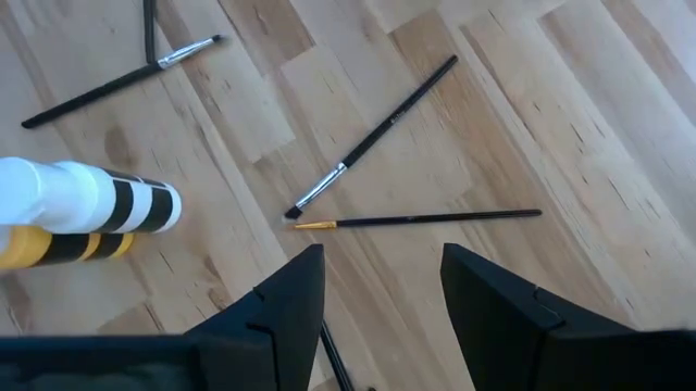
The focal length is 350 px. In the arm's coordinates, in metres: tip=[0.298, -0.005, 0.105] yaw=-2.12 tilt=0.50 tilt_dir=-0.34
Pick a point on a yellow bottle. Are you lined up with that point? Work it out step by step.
Yellow bottle: pixel (33, 248)
Going straight down, the gripper lands at: (389, 249)
Offset right in the picture ≈ -0.167 m
Offset up in the picture ≈ 0.000 m
Picture right, in the arm's axes = (cos(yaw), sin(yaw)) = (cos(-2.12), sin(-2.12)) = (-0.522, -0.853)
Picture up, in the arm's axes = (-sin(yaw), cos(yaw)) = (0.853, -0.522)
Move = offset right × picture right + offset up × picture up = -0.167 × (-0.522, -0.853) + 0.000 × (0.853, -0.522) = (0.087, 0.142) m
Goal = tip + move = (0.298, -0.005) + (0.087, 0.142) = (0.385, 0.137) m
Distance to move = √(0.087² + 0.142²) = 0.167 m
Lined up (within 0.02 m)? 0.167 ≥ 0.02, so no
